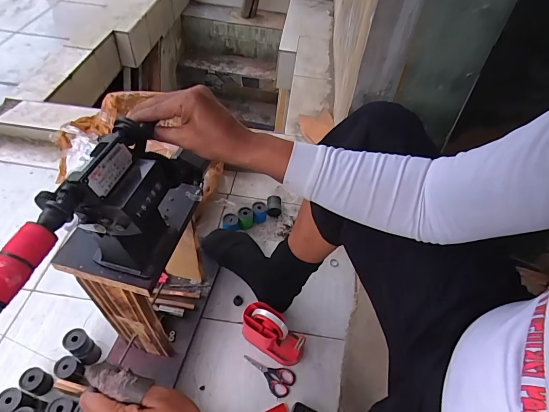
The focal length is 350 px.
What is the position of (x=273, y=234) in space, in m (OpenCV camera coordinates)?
(-0.004, 0.082, 1.030)

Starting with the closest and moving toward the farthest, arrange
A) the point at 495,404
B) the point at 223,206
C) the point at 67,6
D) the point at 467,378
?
the point at 495,404, the point at 467,378, the point at 223,206, the point at 67,6

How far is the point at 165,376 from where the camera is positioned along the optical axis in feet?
2.342

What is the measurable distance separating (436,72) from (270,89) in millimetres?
1902

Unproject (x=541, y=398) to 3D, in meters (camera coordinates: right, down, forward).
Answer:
(0.218, 0.158, 0.290)

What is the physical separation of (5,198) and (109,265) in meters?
0.810

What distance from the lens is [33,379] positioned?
70.1 centimetres

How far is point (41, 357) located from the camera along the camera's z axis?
77.5 centimetres

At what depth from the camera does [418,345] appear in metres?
0.512

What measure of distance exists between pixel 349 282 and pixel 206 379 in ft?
1.389

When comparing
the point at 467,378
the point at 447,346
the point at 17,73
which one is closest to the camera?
the point at 467,378

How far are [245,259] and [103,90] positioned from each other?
1.211m

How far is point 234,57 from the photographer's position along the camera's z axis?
2.491 meters

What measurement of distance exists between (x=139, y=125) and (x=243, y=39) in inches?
86.83

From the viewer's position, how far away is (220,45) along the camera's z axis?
8.072 feet

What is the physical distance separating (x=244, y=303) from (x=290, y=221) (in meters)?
0.298

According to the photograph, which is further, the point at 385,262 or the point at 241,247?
the point at 241,247

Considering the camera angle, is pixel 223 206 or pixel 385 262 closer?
pixel 385 262

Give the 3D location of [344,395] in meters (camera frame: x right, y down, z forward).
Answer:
(0.144, 0.388, 0.726)

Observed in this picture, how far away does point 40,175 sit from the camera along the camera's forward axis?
1114 millimetres

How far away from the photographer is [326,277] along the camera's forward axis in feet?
3.101

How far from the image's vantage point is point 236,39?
242.0 centimetres

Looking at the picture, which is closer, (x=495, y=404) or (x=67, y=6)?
(x=495, y=404)
